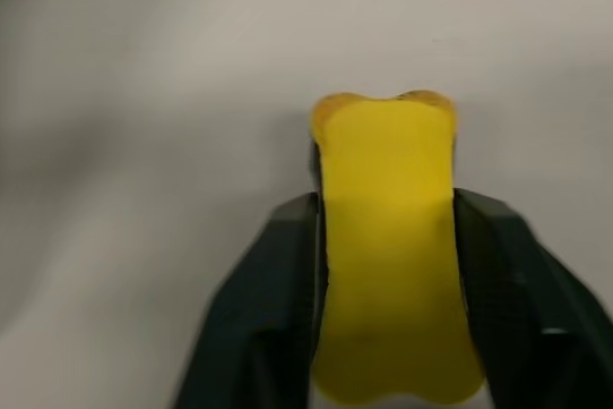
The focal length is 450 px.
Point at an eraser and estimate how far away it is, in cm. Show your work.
Position in the image: (387, 281)
Opposite edges: (398, 98), (398, 393)
Size in pixels = 393 - 98 = 295 px
Physical size ~ 6.2 cm
Distance = focal length * physical size / size in pixels = 450 * 6.2 / 295 = 9.5 cm
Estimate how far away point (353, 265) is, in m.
0.090
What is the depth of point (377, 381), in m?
0.086
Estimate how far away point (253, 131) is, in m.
0.126
